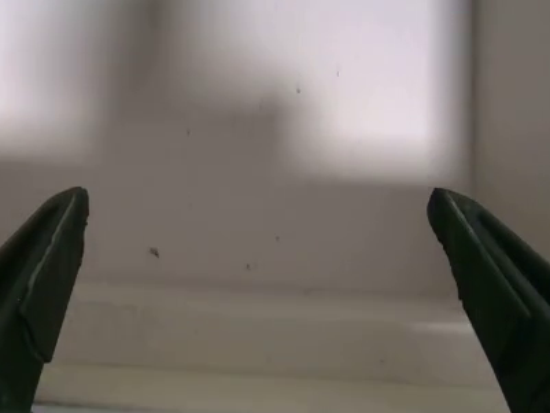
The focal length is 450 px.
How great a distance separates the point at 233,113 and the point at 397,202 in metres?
0.12

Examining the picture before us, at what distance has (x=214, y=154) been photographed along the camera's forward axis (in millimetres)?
279

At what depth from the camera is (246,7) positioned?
292 millimetres

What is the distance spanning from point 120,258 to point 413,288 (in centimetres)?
18.1

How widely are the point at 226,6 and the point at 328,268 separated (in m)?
0.18

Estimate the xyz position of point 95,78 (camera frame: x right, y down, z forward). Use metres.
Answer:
(-0.113, -0.080, 0.273)

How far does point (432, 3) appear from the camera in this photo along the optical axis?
1.011 feet

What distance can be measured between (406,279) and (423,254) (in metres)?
0.02

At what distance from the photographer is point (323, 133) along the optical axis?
28.8cm

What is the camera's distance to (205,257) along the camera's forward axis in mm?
273

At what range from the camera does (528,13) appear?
253mm

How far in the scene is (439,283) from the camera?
283mm

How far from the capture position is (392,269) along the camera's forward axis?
28.5 centimetres

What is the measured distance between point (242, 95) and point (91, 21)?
0.11m

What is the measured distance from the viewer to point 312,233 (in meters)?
0.28

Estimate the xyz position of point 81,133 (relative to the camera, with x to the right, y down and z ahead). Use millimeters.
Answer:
(-120, -45, 269)

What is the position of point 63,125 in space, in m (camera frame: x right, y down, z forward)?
(-0.131, -0.050, 0.268)
